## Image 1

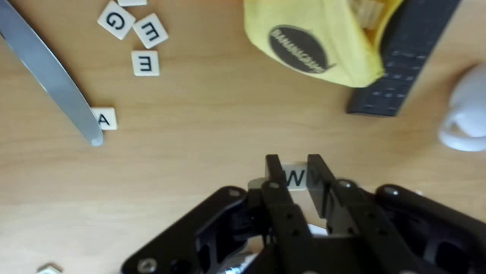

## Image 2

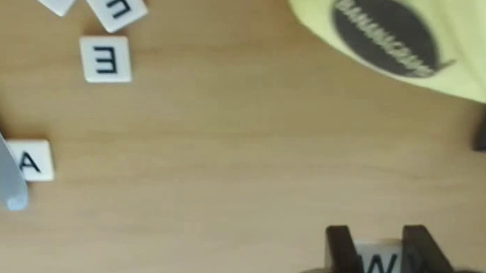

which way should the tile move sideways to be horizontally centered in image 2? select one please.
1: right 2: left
1
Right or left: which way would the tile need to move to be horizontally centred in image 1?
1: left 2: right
2
